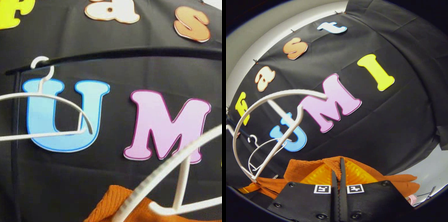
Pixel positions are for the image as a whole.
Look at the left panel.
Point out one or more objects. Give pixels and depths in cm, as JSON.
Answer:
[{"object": "rail", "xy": [147, 54], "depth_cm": 25.6}]

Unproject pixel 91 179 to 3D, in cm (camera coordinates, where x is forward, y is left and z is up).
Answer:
(64.7, 6.9, -29.5)

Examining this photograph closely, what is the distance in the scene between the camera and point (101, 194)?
2.125ft

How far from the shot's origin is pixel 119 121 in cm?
67.8

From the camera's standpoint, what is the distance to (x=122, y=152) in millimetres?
668

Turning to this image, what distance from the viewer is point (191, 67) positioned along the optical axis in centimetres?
74.8

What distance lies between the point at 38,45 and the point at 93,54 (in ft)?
1.61

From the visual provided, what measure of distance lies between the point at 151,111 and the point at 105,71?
0.24 meters

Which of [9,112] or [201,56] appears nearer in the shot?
[201,56]

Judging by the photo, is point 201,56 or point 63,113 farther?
point 63,113

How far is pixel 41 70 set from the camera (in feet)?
2.16

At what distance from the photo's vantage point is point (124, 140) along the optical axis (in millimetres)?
674

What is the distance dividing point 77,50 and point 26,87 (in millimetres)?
259

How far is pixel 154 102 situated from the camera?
689 mm

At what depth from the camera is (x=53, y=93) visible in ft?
2.15

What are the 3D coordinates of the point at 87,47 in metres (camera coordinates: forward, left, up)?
(0.702, 0.085, 0.297)

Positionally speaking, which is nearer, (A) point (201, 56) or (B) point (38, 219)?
(A) point (201, 56)

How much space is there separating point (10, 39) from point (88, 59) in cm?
56.8
